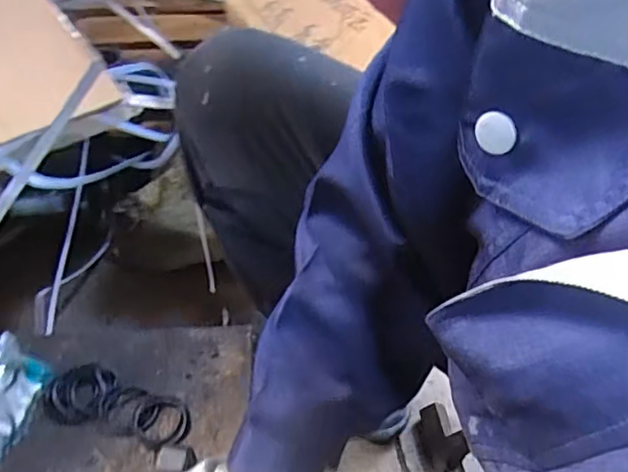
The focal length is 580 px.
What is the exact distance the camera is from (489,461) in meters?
0.268

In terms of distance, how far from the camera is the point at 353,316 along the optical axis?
35.2 centimetres

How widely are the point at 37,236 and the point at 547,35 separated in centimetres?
87.6

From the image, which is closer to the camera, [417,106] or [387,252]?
[417,106]

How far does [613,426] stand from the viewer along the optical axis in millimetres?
178

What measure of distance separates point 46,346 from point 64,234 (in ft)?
0.836

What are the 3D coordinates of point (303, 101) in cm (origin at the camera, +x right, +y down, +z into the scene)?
(-0.8, -9.9, 43.5)

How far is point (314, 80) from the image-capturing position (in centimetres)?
44.1

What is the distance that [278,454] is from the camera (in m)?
0.366

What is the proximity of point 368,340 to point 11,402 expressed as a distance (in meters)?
0.453

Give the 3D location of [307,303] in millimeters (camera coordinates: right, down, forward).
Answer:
(-4, 41, 354)

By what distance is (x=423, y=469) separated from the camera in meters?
0.705

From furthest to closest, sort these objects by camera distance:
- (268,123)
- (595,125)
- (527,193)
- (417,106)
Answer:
1. (268,123)
2. (417,106)
3. (527,193)
4. (595,125)

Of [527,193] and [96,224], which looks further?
[96,224]

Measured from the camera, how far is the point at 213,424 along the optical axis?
618mm

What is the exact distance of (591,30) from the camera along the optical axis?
0.535 ft

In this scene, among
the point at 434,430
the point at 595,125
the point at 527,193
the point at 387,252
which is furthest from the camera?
the point at 434,430

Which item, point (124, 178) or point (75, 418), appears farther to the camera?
point (124, 178)

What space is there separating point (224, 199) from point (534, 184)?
1.039 ft

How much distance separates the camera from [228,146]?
43.4 cm

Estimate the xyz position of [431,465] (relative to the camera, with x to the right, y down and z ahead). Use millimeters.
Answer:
(147, 286, 709)

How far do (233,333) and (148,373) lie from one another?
10.6 cm

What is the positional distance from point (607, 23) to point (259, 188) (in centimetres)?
31.9
